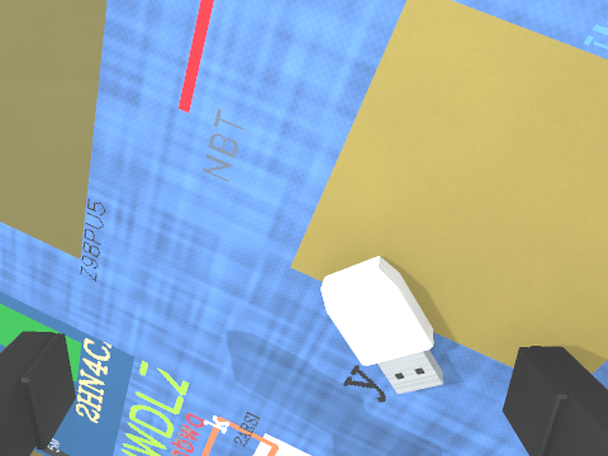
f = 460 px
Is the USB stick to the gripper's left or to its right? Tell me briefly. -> Easy: right.
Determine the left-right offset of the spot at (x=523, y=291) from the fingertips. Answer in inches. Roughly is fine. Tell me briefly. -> Close to 2 inches right.
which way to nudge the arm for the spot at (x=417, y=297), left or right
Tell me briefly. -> Easy: right.
